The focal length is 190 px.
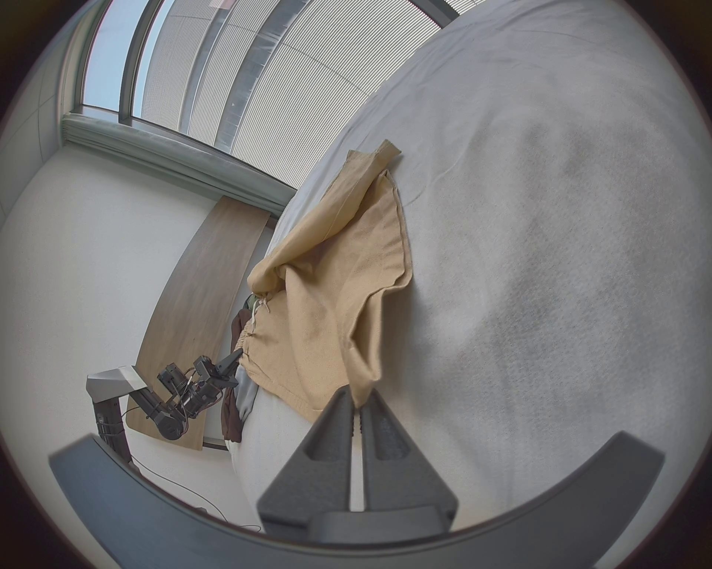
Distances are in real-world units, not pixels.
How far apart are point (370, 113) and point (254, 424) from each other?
0.83 metres

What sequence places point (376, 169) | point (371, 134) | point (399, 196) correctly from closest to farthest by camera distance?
1. point (399, 196)
2. point (376, 169)
3. point (371, 134)

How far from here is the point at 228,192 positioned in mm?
1110

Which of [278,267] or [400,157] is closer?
[400,157]

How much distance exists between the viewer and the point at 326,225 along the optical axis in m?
0.23

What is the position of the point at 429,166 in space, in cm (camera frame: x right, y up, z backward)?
(6.5, 10.4, -14.7)

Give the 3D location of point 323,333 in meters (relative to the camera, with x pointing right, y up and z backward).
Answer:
(-0.029, -0.043, -0.166)

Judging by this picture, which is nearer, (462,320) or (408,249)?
(462,320)

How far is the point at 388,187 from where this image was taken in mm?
185

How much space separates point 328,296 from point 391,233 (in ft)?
0.30

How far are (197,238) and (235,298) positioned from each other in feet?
1.51

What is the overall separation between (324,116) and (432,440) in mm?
1318

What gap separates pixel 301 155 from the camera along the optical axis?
3.474ft

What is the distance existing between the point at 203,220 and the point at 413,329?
4.952ft

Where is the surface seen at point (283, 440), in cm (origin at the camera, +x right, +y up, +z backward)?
(-9.8, -21.0, -20.5)

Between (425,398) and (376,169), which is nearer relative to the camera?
(425,398)

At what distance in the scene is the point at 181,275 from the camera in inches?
32.19

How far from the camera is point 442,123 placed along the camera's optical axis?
149 millimetres

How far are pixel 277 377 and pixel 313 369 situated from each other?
0.15 metres

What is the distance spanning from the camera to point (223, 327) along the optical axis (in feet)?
2.80

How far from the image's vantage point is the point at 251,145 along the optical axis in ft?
3.22

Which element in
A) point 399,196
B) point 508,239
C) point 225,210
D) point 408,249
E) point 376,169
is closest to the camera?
point 508,239

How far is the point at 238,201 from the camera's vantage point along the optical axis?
1199 millimetres
